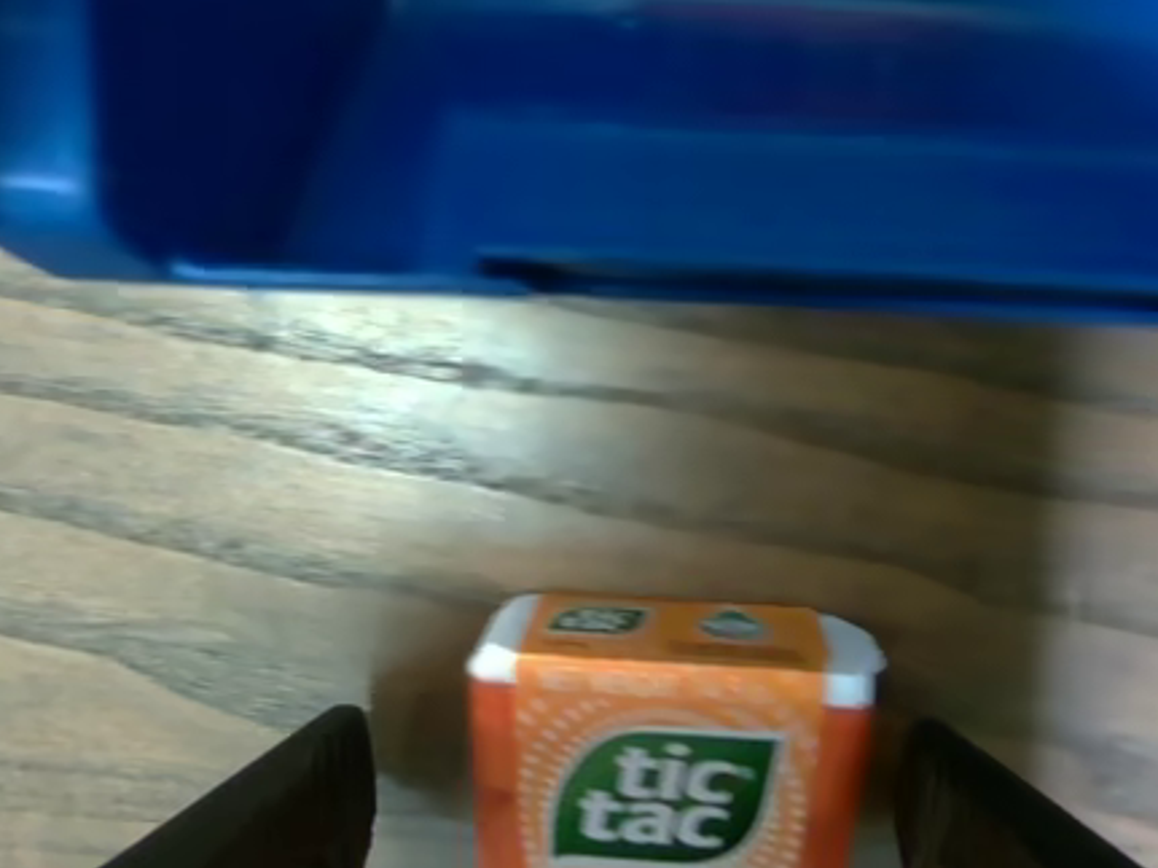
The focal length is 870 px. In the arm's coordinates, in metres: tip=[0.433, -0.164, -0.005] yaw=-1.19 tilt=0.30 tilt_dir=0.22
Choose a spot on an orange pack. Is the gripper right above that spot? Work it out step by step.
Orange pack: at (673, 713)
Where the gripper would land: (617, 770)
Offset right in the image ≈ 0.005 m
Offset up in the image ≈ 0.013 m
Image right, in the arm's axes = (cos(yaw), sin(yaw)) = (cos(-1.19), sin(-1.19)) = (0.372, -0.928)
Image up, in the arm's axes = (-sin(yaw), cos(yaw)) = (0.928, 0.372)
Move = offset right × image right + offset up × image up = 0.005 × (0.372, -0.928) + 0.013 × (0.928, 0.372) = (0.014, 0.000) m
Target = tip + move = (0.433, -0.164) + (0.014, 0.000) = (0.447, -0.164) m
Length of the move = √(0.014² + 0.000²) = 0.014 m
Lined up (within 0.02 m)? 0.014 < 0.02, so yes
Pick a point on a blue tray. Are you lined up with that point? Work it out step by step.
Blue tray: at (1078, 141)
Where the gripper would land: (617, 770)
Offset right in the image ≈ 0.038 m
Offset up in the image ≈ 0.065 m
Image right, in the arm's axes = (cos(yaw), sin(yaw)) = (cos(-1.19), sin(-1.19)) = (0.372, -0.928)
Image up, in the arm's axes = (-sin(yaw), cos(yaw)) = (0.928, 0.372)
Move = offset right × image right + offset up × image up = 0.038 × (0.372, -0.928) + 0.065 × (0.928, 0.372) = (0.074, -0.011) m
Target = tip + move = (0.433, -0.164) + (0.074, -0.011) = (0.507, -0.175) m
Length of the move = √(0.074² + (-0.011)²) = 0.075 m
Lined up (within 0.02 m)? 0.075 ≥ 0.02, so no
